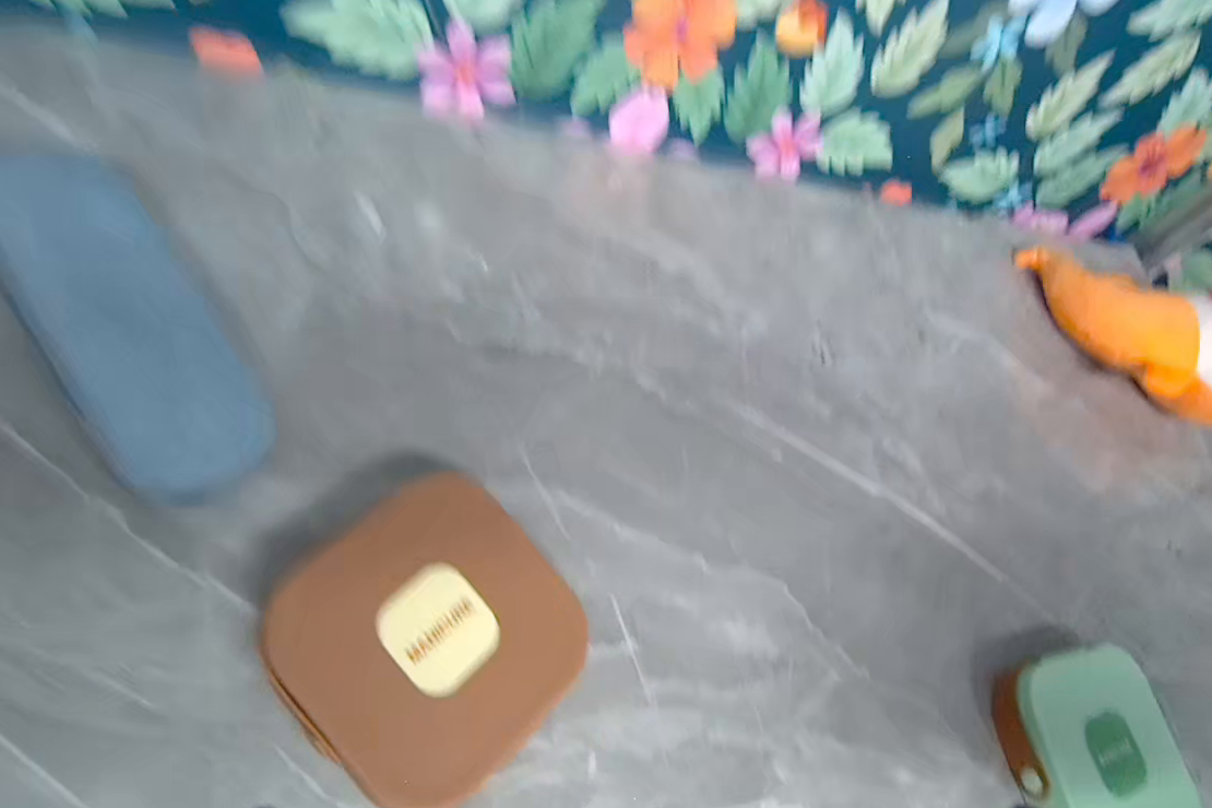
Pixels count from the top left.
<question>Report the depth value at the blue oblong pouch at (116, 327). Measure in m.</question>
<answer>0.288 metres</answer>
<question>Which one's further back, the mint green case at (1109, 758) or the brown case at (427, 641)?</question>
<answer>the mint green case</answer>
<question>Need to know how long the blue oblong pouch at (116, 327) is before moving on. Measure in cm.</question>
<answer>16.4 centimetres</answer>
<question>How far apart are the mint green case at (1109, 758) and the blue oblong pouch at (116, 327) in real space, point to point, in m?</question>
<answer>0.527 metres</answer>
